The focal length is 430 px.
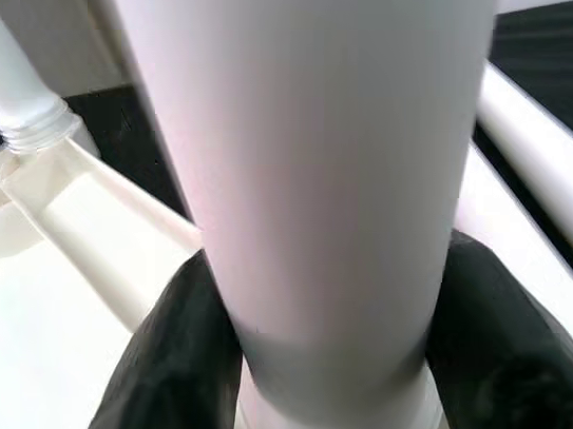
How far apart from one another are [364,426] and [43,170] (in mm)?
314

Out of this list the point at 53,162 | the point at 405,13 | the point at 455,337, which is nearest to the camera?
the point at 405,13

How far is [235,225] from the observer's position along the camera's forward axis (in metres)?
0.055

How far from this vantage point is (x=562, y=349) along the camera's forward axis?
59mm

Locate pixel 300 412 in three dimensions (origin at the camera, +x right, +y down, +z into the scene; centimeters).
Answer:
(0.2, 3.5, 7.5)

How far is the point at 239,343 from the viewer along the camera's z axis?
7.3cm

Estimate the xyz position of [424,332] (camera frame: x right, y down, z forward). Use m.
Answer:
(0.022, 0.019, 0.069)

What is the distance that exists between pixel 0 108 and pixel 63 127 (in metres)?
0.041

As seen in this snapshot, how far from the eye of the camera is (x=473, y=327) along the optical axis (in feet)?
0.207

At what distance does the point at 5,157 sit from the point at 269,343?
1.074ft

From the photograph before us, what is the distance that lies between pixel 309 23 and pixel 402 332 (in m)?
0.045

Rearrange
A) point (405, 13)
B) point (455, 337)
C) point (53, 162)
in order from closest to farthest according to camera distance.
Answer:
point (405, 13) → point (455, 337) → point (53, 162)

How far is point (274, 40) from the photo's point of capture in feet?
0.151

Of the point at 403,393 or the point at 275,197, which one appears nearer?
the point at 275,197

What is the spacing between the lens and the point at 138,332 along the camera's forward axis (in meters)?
0.066

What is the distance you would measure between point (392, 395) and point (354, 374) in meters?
0.013

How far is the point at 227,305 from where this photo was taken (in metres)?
0.067

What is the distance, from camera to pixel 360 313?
0.190ft

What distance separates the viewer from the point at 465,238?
75 millimetres

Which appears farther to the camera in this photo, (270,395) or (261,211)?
(270,395)

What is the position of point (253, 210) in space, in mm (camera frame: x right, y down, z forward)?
(-4, -1, 53)

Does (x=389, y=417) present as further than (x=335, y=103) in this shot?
Yes

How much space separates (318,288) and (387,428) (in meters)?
0.042
